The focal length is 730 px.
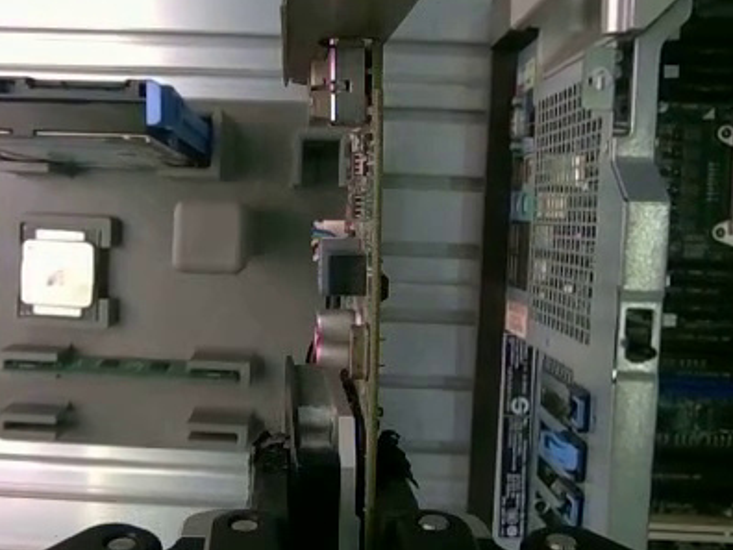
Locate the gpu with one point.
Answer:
[360, 223]

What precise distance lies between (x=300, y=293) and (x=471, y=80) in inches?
6.33

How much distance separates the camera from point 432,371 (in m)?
0.447

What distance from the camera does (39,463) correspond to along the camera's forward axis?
0.435 metres

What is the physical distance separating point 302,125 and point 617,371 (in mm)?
231

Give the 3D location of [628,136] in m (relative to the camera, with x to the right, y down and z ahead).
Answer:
(0.099, -0.053, 0.287)

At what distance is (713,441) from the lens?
1.447 ft

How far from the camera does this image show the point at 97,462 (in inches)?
17.20

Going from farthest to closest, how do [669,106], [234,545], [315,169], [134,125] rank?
[669,106]
[315,169]
[134,125]
[234,545]

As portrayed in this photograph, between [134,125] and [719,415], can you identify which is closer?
[134,125]

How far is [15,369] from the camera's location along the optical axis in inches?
15.70

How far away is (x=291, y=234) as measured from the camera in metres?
0.429

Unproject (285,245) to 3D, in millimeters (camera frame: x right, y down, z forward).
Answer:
(-48, -18, 430)

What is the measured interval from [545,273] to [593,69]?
0.361ft

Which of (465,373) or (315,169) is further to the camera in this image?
(465,373)

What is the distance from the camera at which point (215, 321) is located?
1.411 feet

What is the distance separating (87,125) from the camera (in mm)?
270

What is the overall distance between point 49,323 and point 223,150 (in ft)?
0.478
